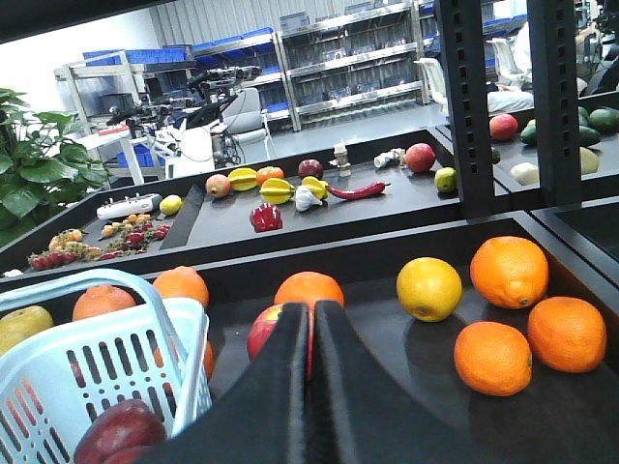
Which is at a greater distance from the camera, the surface at x=221, y=224 or the surface at x=532, y=326?
The surface at x=221, y=224.
does the surface at x=327, y=379 sit further than 4cm away from the lens
Yes.
For this image, is the surface at x=423, y=164 less than 100cm away from the camera?
No.
distance the surface at x=423, y=164 and the surface at x=532, y=326
Report lengths in centimetres.
81.7cm.
distance camera the surface at x=187, y=433
Report lengths in centimetres.
6.5cm.
Under 40cm from the camera, the surface at x=444, y=314?
No.
The surface at x=187, y=433 to the surface at x=221, y=224, how far, in centimetres?
120.8cm.
Please tell me the depth of the surface at x=53, y=337 as seen from the camera. Report lengths in centimetres.
48.9cm.
